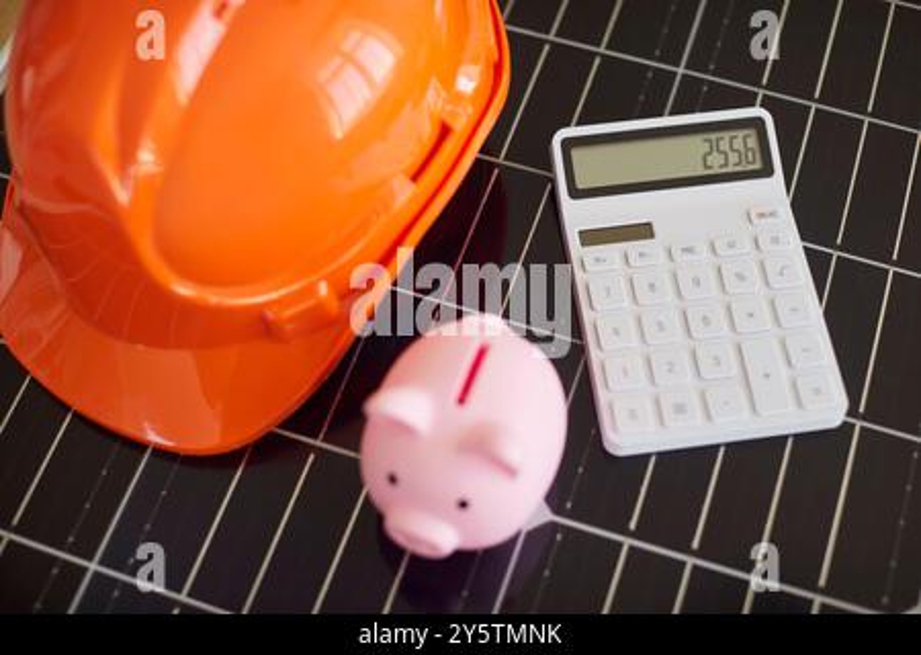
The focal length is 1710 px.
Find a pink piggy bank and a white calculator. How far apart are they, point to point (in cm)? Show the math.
Pink piggy bank: pixel (463, 437), depth ≈ 63.6 cm
White calculator: pixel (692, 281), depth ≈ 73.8 cm
Difference in the image plane ≈ 11.6 cm
Depth difference = 73.8 - 63.6 = 10.2 cm
Straight-line distance = sqrt(difference in the image plane^2 + depth difference^2) = sqrt(11.6^2 + 10.2^2) = 15.4 cm
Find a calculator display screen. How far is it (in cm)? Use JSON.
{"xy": [668, 158], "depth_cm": 76.6}
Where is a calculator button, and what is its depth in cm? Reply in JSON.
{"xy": [766, 375], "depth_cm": 72.0}
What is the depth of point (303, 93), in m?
0.671
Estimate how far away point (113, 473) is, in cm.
72.9
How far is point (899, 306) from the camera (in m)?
0.753
